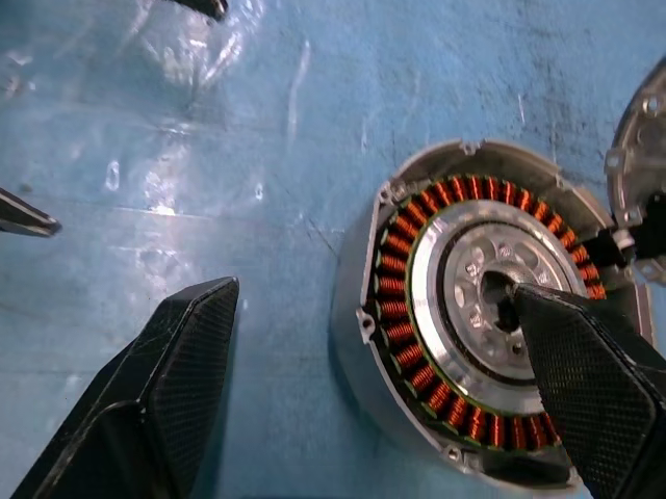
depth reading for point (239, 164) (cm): 13
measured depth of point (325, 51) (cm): 16
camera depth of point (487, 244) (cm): 12
